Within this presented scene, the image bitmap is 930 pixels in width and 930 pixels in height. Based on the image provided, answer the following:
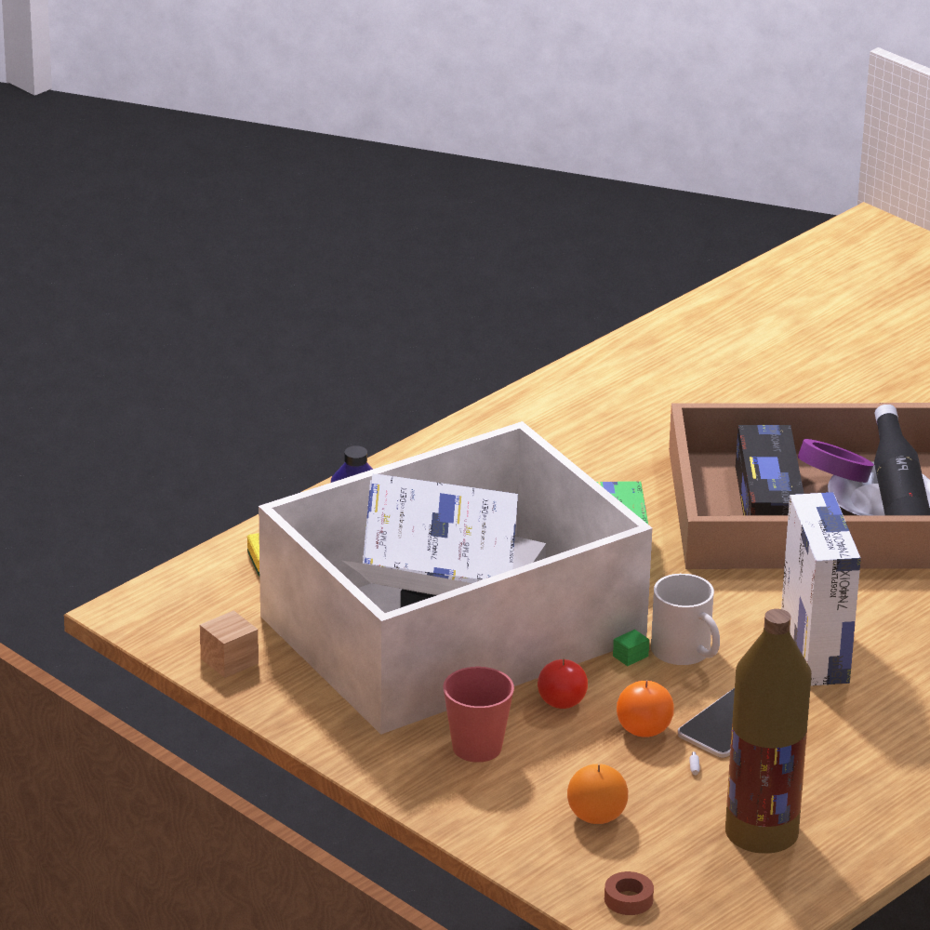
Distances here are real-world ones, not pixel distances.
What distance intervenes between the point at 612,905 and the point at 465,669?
1.309 ft

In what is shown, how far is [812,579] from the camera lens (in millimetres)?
4608

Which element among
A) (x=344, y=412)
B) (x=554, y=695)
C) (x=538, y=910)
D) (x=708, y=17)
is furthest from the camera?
(x=708, y=17)

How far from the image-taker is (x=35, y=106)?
24.645ft

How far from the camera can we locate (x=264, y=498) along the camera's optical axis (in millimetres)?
6281

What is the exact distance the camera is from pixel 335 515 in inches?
187.74

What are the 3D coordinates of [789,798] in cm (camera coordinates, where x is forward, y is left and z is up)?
(436.0, -38.1, -39.2)

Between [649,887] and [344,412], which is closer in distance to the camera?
[649,887]

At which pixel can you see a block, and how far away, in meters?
[631,647], 4.701 meters

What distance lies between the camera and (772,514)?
4.92 meters

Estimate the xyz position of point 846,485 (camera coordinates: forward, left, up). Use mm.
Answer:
(5062, -521, -29)

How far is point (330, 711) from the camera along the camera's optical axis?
462.1 cm

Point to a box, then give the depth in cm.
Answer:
(766, 470), 498.3 cm

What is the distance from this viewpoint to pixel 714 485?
507.5 cm

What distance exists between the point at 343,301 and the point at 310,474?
601mm

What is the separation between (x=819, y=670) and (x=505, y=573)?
42.5 cm

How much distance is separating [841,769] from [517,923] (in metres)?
0.93

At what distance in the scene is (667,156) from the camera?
7221 millimetres

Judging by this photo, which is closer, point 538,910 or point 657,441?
point 538,910
